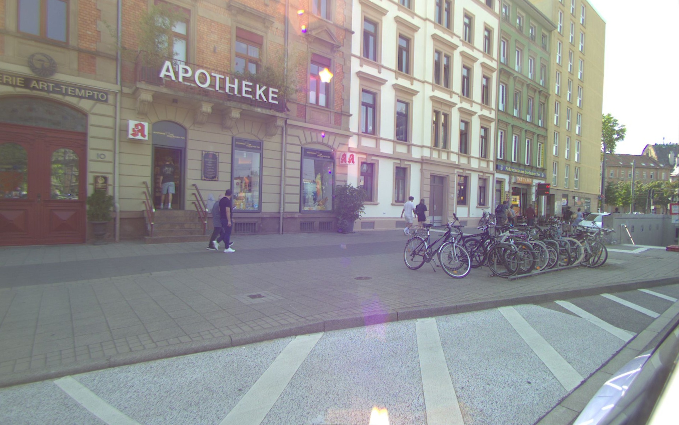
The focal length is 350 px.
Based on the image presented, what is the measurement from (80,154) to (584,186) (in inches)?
1690

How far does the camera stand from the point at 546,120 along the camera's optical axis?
30869 millimetres

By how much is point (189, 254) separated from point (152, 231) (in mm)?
2637

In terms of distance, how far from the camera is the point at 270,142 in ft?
46.2

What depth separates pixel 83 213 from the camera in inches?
413

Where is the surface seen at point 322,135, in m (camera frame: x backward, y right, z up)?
(-15.50, -0.55, 3.10)

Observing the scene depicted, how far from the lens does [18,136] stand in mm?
9549

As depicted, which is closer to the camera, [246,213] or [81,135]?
[81,135]

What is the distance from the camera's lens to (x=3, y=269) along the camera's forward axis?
21.7ft

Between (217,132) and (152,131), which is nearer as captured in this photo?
(152,131)

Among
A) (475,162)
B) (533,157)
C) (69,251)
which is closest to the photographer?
(69,251)

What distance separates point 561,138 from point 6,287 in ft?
127

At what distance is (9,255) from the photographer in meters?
8.08

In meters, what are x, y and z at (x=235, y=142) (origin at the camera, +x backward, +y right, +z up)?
(-13.17, -3.72, 2.38)

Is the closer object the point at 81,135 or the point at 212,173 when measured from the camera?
the point at 81,135

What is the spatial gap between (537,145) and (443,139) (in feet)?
42.0

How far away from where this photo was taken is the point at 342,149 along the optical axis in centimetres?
1629

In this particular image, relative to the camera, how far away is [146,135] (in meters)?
10.7

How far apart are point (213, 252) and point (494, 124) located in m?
22.8

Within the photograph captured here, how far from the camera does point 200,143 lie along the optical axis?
40.6 feet

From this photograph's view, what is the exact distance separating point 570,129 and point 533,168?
9025 millimetres

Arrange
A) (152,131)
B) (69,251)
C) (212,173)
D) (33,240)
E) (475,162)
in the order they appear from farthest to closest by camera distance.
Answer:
(475,162) > (212,173) > (152,131) > (33,240) > (69,251)

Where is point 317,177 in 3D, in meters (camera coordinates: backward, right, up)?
(-16.08, -0.82, 1.34)
